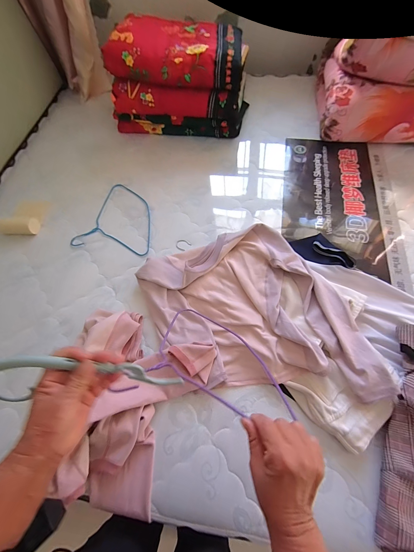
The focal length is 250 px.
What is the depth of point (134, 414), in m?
0.530
